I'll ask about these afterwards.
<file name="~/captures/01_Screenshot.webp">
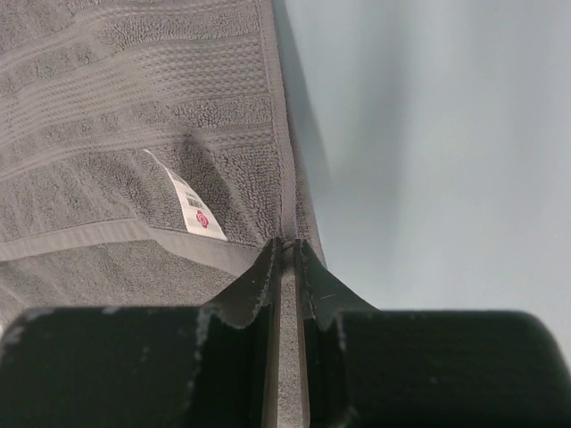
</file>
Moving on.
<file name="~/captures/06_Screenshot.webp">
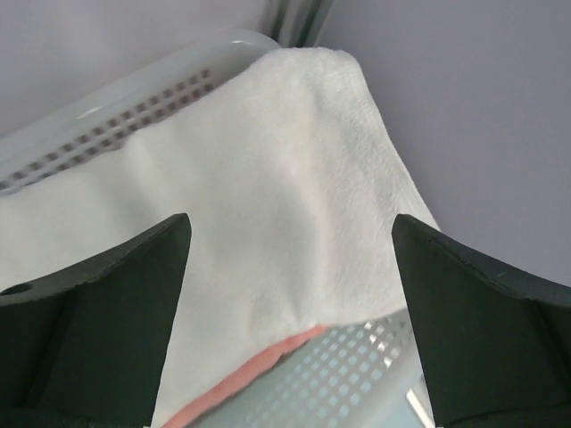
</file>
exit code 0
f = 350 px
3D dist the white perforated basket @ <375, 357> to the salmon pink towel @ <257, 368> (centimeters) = 13
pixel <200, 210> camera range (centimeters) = 27
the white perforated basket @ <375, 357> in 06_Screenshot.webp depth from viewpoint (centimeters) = 33
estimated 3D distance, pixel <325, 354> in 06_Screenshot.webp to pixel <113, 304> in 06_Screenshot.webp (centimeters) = 29
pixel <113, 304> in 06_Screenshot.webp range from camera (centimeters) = 8
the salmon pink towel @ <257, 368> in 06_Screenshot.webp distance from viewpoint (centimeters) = 26
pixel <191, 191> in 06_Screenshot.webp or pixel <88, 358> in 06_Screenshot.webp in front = pixel <88, 358> in 06_Screenshot.webp
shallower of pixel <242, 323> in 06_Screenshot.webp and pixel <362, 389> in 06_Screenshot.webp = pixel <242, 323> in 06_Screenshot.webp
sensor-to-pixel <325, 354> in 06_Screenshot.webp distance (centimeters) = 32
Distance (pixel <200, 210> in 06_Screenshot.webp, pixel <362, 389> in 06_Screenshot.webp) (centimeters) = 23
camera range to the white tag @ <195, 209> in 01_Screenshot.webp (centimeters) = 20
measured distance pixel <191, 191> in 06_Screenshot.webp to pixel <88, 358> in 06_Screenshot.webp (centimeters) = 21
